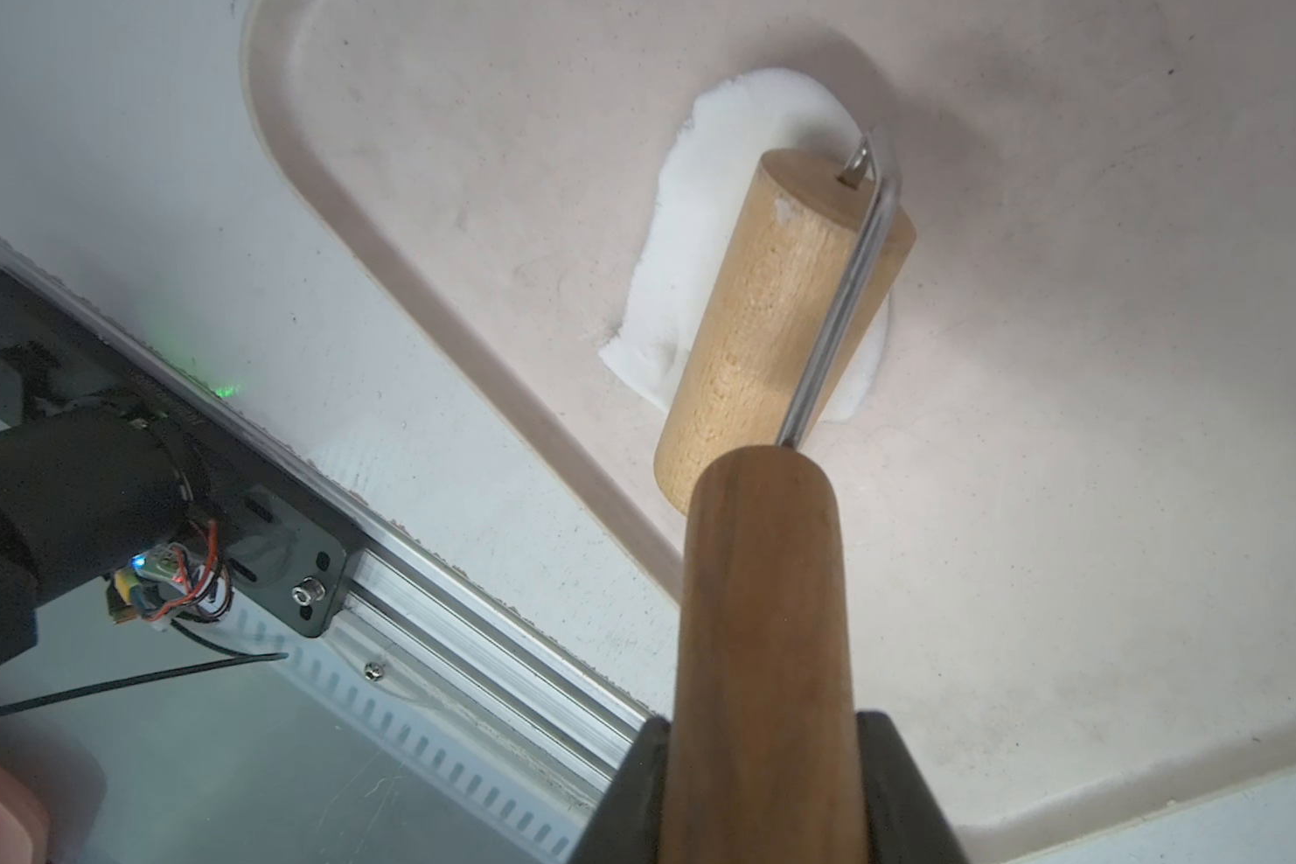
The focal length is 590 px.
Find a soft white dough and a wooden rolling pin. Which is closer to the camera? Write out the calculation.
Soft white dough: pixel (759, 111), depth ≈ 16.9 cm
Wooden rolling pin: pixel (800, 217), depth ≈ 13.0 cm
Comparison: 13.0 < 16.9
Answer: wooden rolling pin
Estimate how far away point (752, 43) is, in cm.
16.5
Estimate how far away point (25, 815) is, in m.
0.435
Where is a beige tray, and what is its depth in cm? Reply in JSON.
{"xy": [1179, 457], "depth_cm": 17.7}
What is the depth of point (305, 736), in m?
0.336
